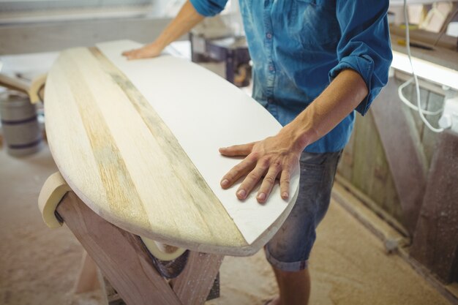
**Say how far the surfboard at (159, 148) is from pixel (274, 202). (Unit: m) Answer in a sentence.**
The actual distance between the surfboard at (159, 148) and pixel (274, 202) is close to 0.46 m.

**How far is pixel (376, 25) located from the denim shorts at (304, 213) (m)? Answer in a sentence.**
The distance from pixel (376, 25) to the denim shorts at (304, 213) is 0.73 m.

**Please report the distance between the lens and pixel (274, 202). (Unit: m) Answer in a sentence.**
From the lens, pixel (274, 202) is about 1.67 m away.

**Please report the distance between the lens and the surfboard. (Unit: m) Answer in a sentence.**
From the viewpoint of this photo, the surfboard is 1.93 m away.

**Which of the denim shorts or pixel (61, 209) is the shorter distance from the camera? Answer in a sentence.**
Depth-wise, of the denim shorts and pixel (61, 209), the nearer is pixel (61, 209).

